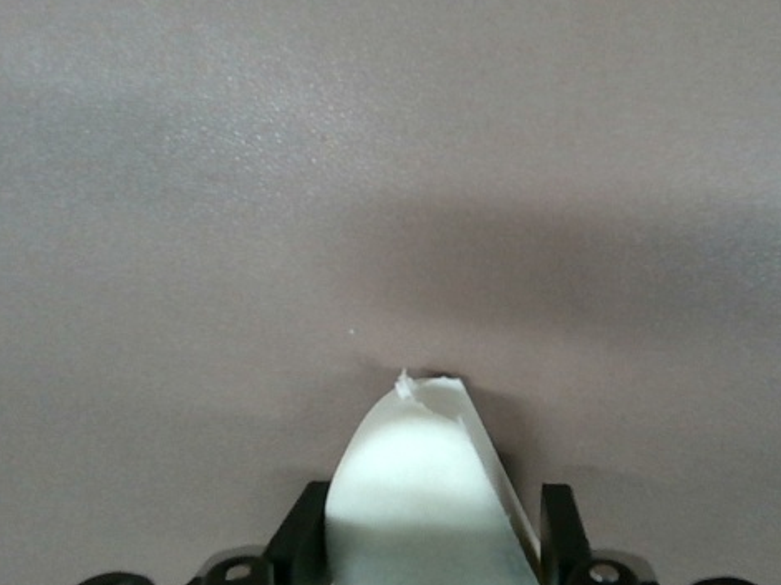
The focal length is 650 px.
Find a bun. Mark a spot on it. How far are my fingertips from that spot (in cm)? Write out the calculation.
Where the fingertips would meet: at (437, 541), depth: about 16.4 cm
Bun: at (430, 559), depth: about 13.6 cm
Forward = object depth - fingertip depth = 13.6 - 16.4 = -2.8 cm
Right of the fingertips: about 0.0 cm
Down from the fingertips: about -0.7 cm
Straight-line distance = sqrt(forward^2 + right^2 + down^2) = sqrt((-2.8)^2 + 0.0^2 + (-0.7)^2) = 2.9 cm
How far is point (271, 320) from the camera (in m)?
0.159
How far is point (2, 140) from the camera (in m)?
0.152
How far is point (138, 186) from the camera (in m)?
0.154
